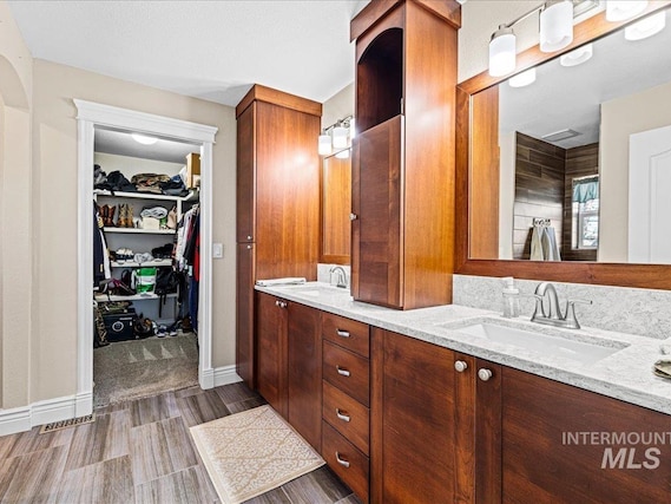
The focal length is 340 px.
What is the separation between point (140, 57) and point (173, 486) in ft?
8.35

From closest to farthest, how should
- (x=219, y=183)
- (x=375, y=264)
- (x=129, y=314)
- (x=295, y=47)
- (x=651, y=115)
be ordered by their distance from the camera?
(x=651, y=115) → (x=375, y=264) → (x=295, y=47) → (x=219, y=183) → (x=129, y=314)

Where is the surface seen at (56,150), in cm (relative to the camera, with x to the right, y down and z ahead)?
(-190, -69, 226)

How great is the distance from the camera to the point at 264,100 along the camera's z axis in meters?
2.59

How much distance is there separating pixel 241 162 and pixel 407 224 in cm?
184

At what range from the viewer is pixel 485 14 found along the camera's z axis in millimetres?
1651

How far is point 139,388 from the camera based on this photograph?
8.93ft

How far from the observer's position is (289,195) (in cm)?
272

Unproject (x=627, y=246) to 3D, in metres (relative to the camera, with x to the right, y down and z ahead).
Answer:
(1.03, -0.02, 1.20)

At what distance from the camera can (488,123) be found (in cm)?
166

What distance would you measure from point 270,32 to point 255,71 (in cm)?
47

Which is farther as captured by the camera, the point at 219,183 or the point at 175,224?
the point at 175,224

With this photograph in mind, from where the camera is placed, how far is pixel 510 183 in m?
1.60

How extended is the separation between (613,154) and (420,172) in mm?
712

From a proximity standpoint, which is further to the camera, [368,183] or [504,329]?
[368,183]

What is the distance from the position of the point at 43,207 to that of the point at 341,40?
2.23 m

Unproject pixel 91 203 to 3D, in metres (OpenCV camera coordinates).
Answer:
(-1.74, -0.34, 2.36)

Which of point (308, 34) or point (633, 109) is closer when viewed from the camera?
point (633, 109)

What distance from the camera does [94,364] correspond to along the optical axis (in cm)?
324

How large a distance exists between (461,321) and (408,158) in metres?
0.76

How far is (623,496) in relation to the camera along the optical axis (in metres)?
0.73

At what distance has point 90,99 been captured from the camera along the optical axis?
238 cm

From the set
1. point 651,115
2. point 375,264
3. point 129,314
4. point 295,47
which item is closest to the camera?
point 651,115
